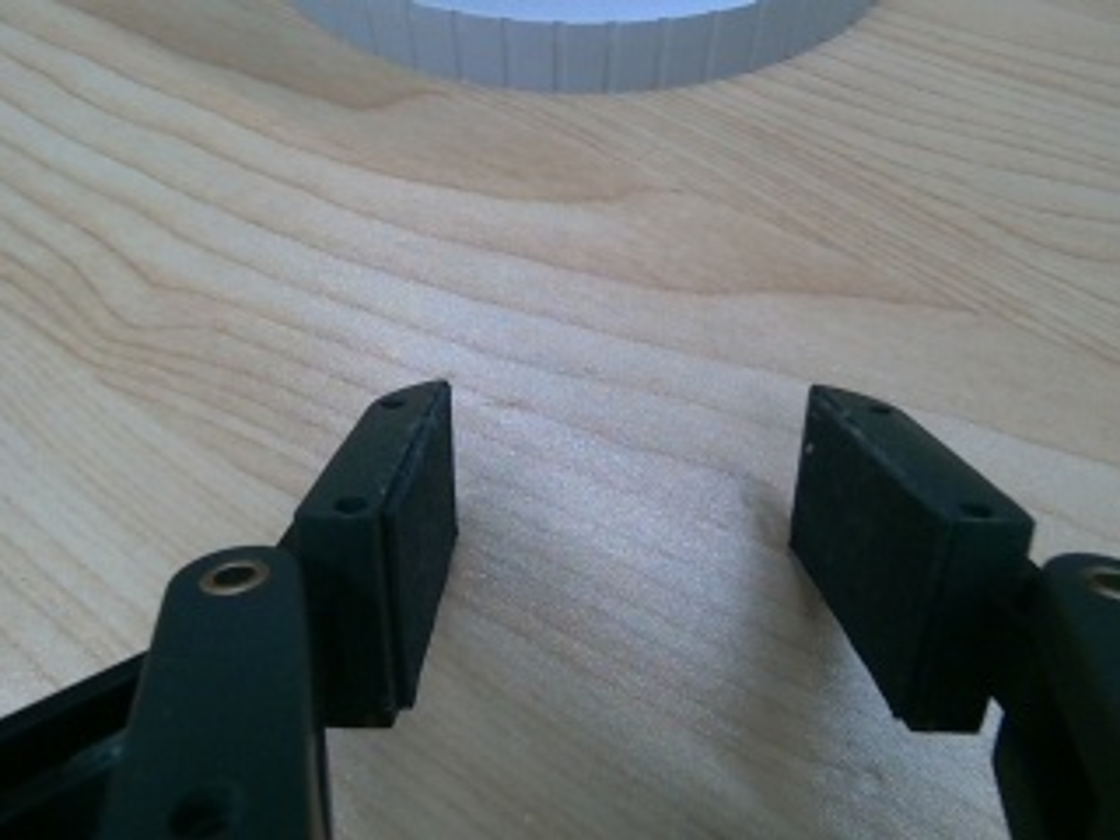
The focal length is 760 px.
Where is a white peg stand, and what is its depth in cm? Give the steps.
Location: (533, 43)
Edge pixels: (355, 45), (817, 45)
Span in pixels = 817 - 355 = 462 px
True span ~ 9.8 cm
Distance = focal length * true span / span in pixels = 760 * 9.8 / 462 = 16.1 cm
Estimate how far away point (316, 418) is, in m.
0.12
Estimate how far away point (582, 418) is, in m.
0.12
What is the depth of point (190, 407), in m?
0.12
